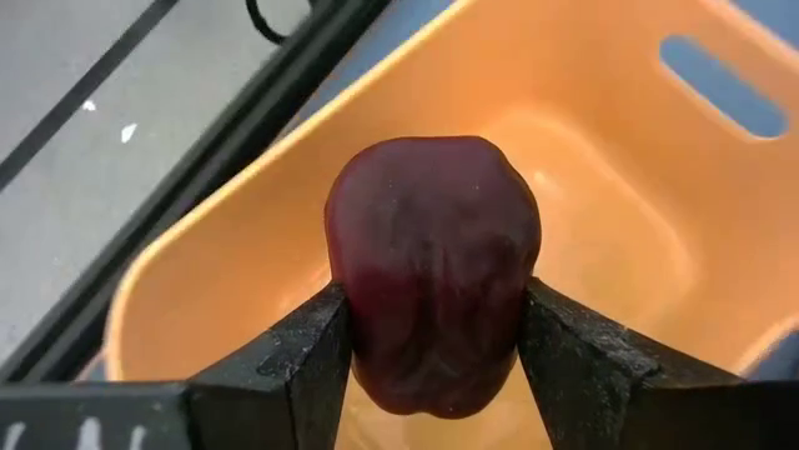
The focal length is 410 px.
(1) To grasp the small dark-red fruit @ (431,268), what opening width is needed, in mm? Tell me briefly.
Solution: The small dark-red fruit @ (431,268): about 45 mm.
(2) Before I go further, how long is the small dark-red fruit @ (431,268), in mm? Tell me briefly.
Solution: 67 mm.
